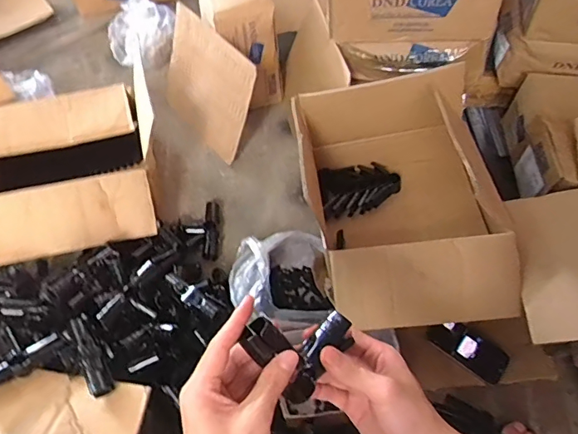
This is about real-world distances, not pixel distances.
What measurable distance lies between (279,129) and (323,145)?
0.25 meters

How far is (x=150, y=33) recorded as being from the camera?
1.28 m

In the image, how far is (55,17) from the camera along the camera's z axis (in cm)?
149.2

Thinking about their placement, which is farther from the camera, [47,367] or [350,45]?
[350,45]

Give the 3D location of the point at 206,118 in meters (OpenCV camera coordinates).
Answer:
(-0.202, -0.241, 1.154)

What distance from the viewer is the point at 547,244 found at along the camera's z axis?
748 mm

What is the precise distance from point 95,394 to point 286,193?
57.7 cm

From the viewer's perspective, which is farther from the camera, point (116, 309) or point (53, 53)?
point (53, 53)

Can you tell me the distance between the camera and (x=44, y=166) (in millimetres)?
1031

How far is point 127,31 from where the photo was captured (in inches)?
51.64

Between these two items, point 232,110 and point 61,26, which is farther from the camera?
point 61,26

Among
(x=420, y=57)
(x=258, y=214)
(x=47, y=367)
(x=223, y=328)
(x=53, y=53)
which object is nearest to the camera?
(x=223, y=328)

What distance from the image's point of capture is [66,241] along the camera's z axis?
93.2 centimetres

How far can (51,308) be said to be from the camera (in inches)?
32.52

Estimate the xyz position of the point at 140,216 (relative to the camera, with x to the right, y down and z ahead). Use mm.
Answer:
(-301, -1, 956)

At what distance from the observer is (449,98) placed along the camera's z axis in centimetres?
85.5

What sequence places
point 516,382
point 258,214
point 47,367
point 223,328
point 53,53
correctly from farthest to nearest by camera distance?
1. point 53,53
2. point 258,214
3. point 516,382
4. point 47,367
5. point 223,328

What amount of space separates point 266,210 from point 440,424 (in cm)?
71.1

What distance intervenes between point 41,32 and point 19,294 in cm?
101.4

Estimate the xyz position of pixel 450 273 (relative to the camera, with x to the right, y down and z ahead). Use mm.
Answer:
(265, 93, 768)

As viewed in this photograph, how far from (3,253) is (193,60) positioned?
1.956 feet

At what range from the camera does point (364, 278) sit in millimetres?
783

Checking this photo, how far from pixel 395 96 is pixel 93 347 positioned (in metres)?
0.67
